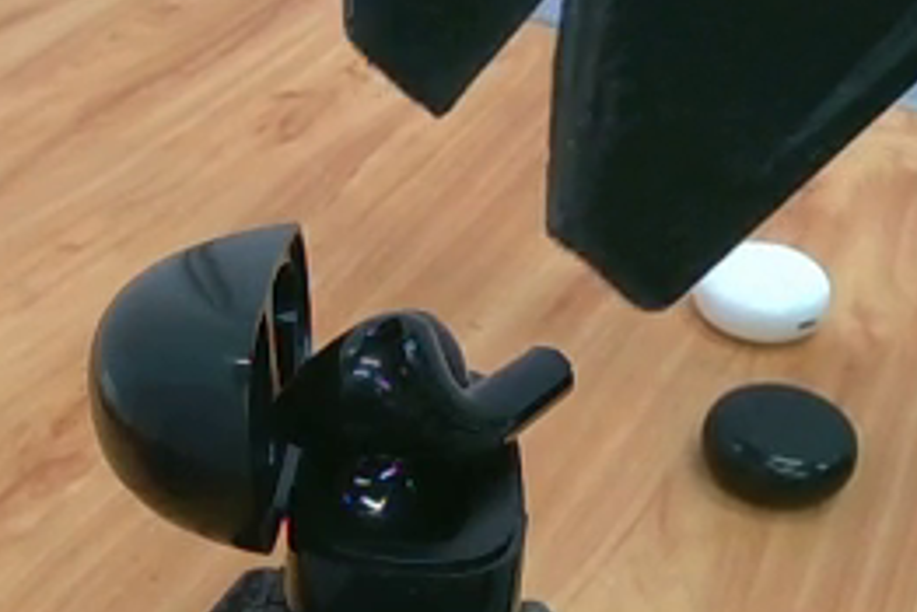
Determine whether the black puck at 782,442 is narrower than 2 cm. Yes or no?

No

